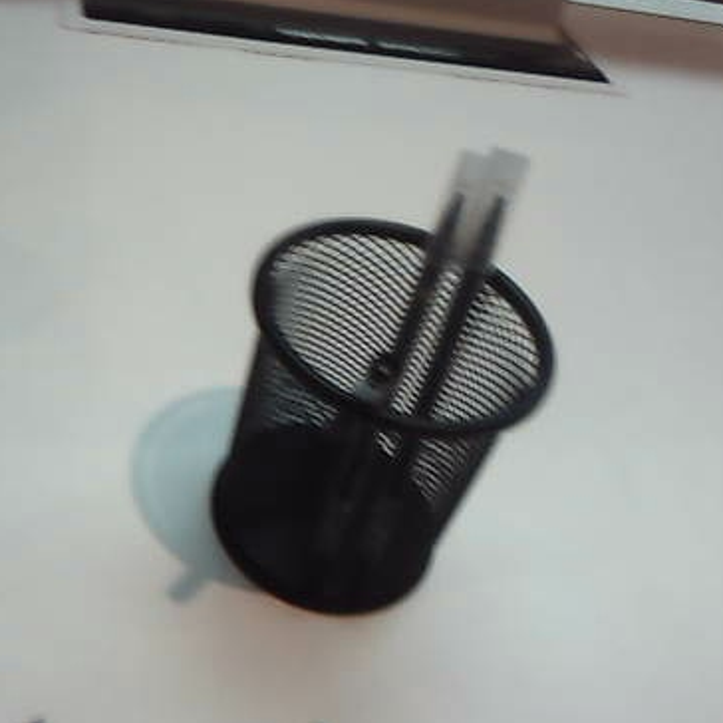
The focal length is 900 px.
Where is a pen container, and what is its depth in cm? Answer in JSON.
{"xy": [344, 475], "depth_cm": 25.7}
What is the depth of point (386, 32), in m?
0.640
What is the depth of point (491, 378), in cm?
27.9
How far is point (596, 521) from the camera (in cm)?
35.5
